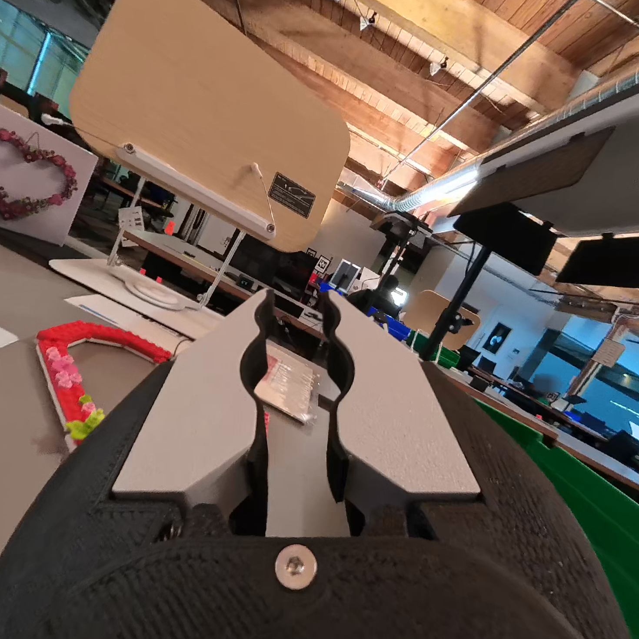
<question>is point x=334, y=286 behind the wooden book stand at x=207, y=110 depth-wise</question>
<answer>Yes</answer>
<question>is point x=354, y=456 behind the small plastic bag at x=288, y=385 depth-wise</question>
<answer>No</answer>
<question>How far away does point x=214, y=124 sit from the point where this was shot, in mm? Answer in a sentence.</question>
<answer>In camera coordinates, point x=214, y=124 has a depth of 458 millimetres.</answer>
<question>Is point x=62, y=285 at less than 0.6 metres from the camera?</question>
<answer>Yes</answer>
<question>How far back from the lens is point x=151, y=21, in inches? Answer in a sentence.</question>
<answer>From the viewpoint of this photo, point x=151, y=21 is 16.4 inches away.</answer>
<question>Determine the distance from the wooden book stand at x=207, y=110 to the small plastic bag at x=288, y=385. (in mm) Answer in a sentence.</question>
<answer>Going straight from the wooden book stand at x=207, y=110 to the small plastic bag at x=288, y=385 covers 373 millimetres.</answer>
